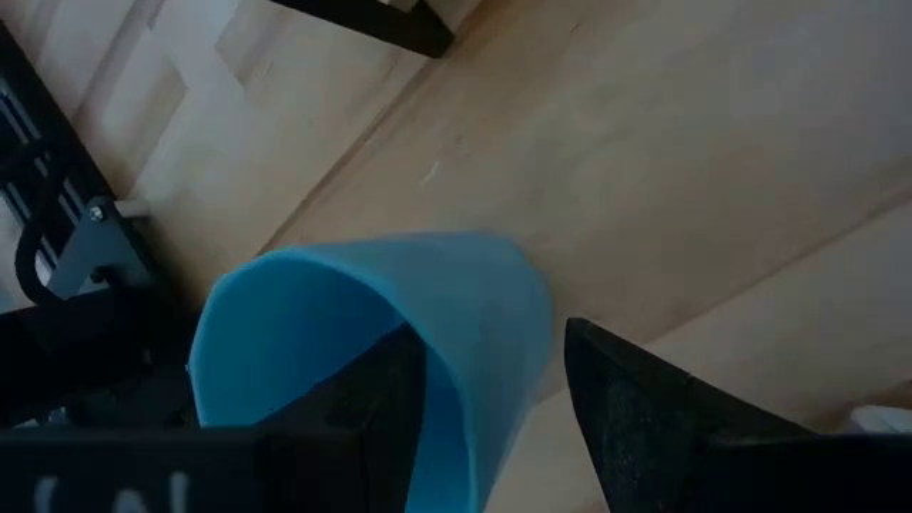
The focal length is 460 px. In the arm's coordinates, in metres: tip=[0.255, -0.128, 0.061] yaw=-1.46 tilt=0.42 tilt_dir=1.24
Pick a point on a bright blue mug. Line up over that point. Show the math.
Bright blue mug: pixel (426, 328)
Spot straight below the gripper: (502, 341)
Error right in the picture ≈ -0.010 m
Error up in the picture ≈ 0.008 m
Picture right, in the arm's axes = (cos(yaw), sin(yaw)) = (cos(-1.46), sin(-1.46)) = (0.111, -0.994)
Picture up, in the arm's axes = (-sin(yaw), cos(yaw)) = (0.994, 0.111)
Move = error right × picture right + error up × picture up = -0.010 × (0.111, -0.994) + 0.008 × (0.994, 0.111) = (0.007, 0.011) m
New position = tip + move = (0.255, -0.128) + (0.007, 0.011) = (0.262, -0.117) m
Distance to move = √(0.007² + 0.011²) = 0.013 m
Lined up before the move (within 0.02 m)? 0.013 < 0.02, so yes
